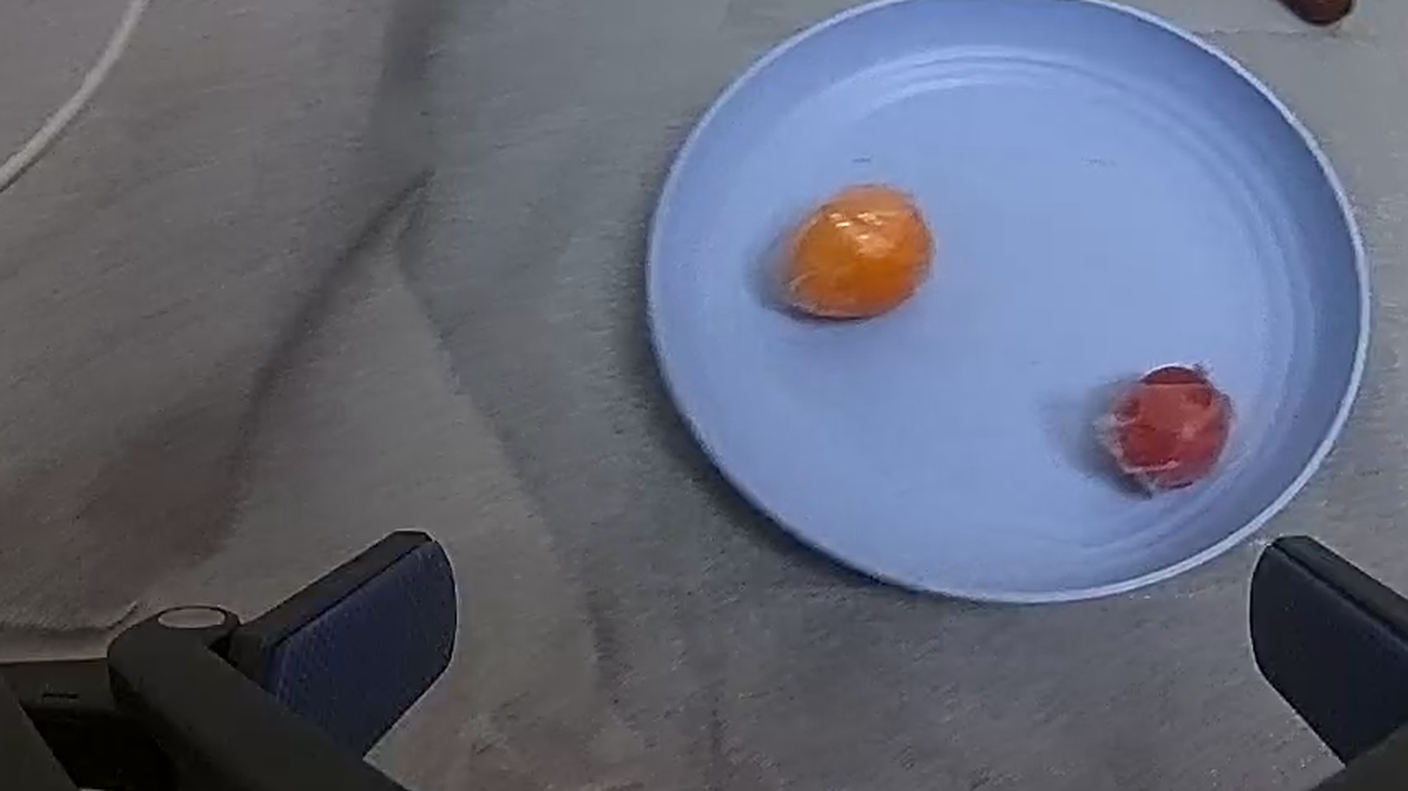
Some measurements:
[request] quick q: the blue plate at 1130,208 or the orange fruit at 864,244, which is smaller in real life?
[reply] orange fruit
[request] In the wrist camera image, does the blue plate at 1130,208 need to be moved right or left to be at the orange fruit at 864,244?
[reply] left
